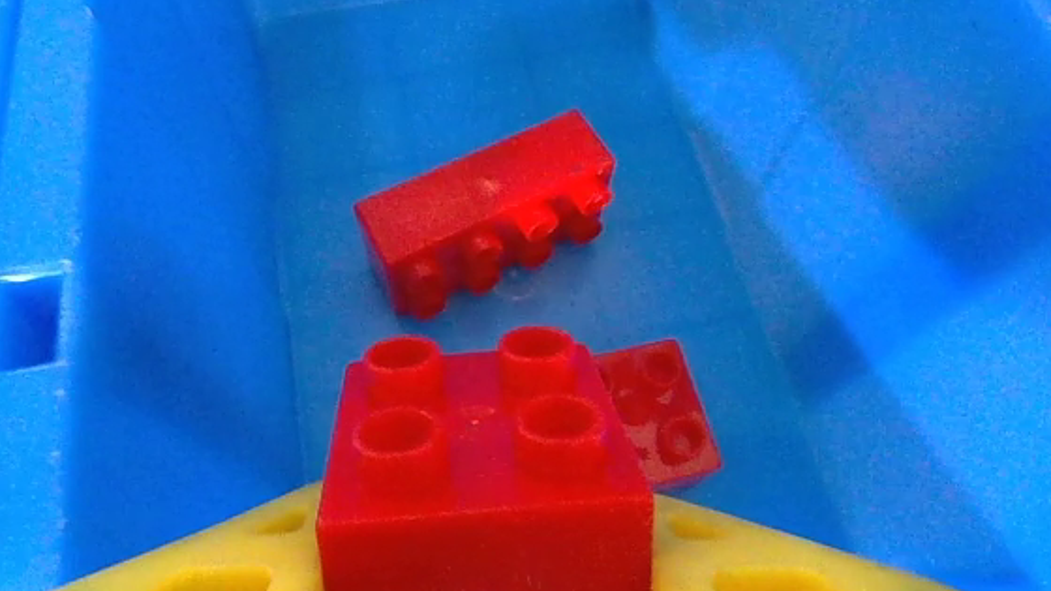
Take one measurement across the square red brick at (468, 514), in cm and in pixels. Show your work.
True size ≈ 3.0 cm
Edge pixels: (319, 514), (654, 514)
Apparent size = 654 - 319 = 335 px
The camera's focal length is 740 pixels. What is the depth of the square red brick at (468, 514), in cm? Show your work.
Distance = focal length * true size / apparent size = 740 * 3.0 / 335 = 6.6 cm
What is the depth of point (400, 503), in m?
0.067
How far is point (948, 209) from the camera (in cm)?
14.2
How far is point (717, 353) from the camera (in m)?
0.200
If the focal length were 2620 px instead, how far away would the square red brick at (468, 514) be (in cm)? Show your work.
Distance = focal length * true size / apparent size = 2620 * 3.0 / 335 = 23.5 cm
